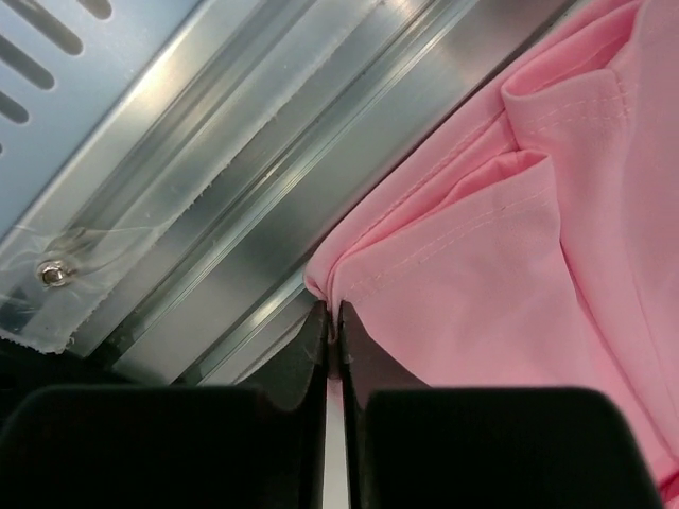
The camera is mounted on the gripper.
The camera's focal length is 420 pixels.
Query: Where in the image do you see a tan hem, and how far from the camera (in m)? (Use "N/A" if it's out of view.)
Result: N/A
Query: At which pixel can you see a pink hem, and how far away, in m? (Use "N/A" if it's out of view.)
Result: (x=509, y=265), 0.158 m
